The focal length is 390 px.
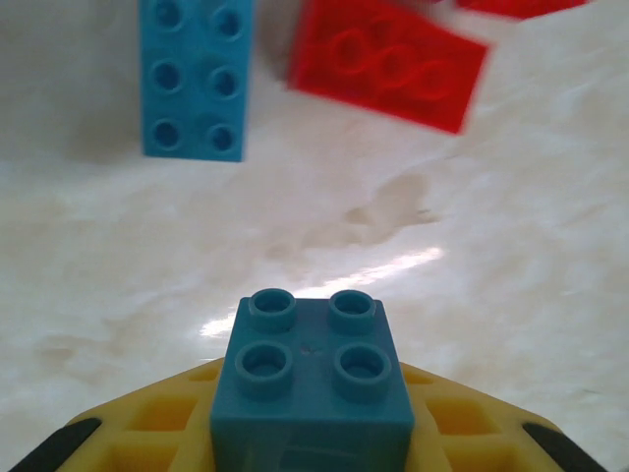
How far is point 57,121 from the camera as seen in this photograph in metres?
0.125

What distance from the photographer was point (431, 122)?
0.136 metres

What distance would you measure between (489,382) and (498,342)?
0.028 meters

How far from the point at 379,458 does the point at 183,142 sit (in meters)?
0.100

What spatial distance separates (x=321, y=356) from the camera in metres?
0.070

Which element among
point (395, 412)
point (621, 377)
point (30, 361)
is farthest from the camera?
point (621, 377)

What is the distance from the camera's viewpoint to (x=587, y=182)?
0.194 m

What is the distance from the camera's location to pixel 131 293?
152 mm

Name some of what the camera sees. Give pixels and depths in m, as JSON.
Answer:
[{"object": "blue brick", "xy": [313, 378], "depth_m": 0.066}]

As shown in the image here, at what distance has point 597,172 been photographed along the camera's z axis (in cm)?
19.3

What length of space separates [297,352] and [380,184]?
0.108m

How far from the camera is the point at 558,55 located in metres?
0.165

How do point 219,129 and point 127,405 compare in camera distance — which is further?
point 219,129

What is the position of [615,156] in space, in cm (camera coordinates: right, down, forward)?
(15.5, -4.2, 19.3)

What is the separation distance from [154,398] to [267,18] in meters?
0.122

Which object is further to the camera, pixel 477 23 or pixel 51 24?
pixel 477 23

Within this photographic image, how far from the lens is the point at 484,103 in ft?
0.537

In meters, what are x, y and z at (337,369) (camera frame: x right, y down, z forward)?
(0.005, 0.021, 0.063)
